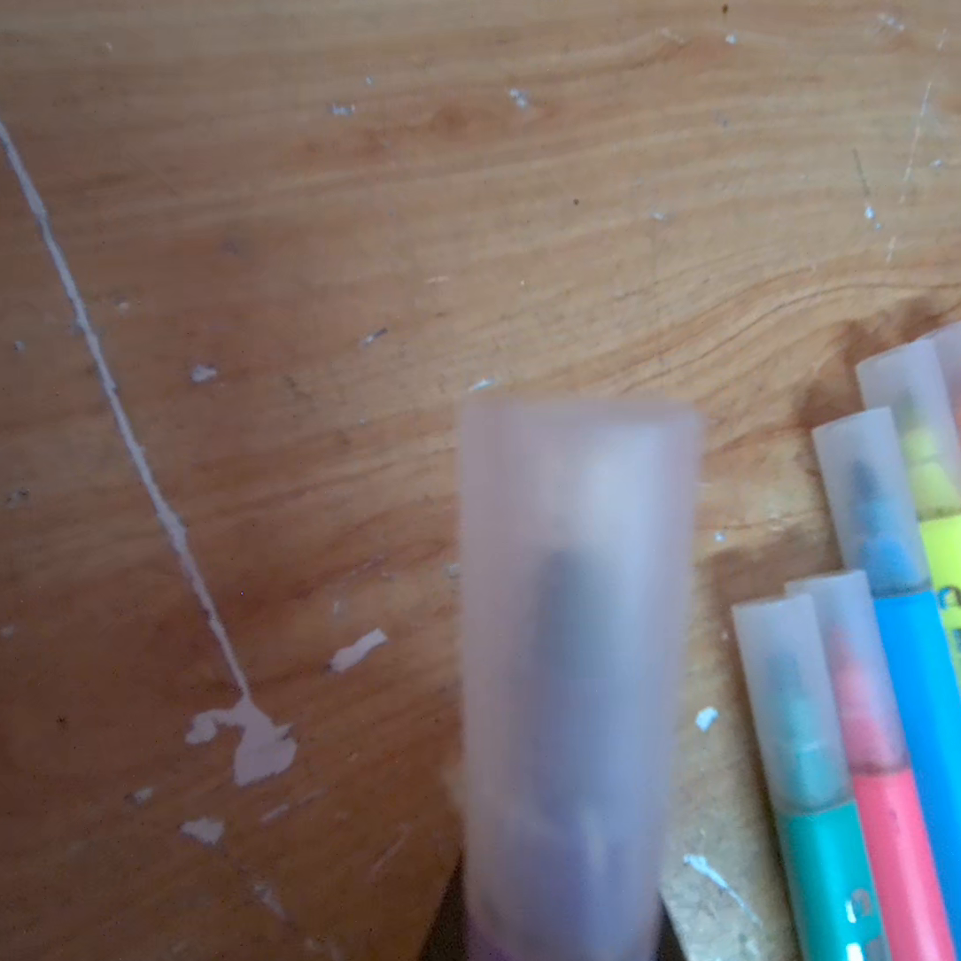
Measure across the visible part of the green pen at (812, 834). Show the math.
True size ~ 1.4 cm
Edge pixels: (779, 841), (859, 825)
Apparent size = sqrt((859 - 779)**2 + (841 - 825)**2) = 82 px
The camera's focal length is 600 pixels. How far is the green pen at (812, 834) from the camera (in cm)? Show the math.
Depth = focal length * true size / apparent size = 600 * 1.4 / 82 = 10.2 cm
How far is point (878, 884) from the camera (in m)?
0.112
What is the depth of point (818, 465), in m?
0.133
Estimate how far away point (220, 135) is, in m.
0.111
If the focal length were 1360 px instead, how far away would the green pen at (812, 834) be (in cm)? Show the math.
Depth = focal length * true size / apparent size = 1360 * 1.4 / 82 = 23.2 cm
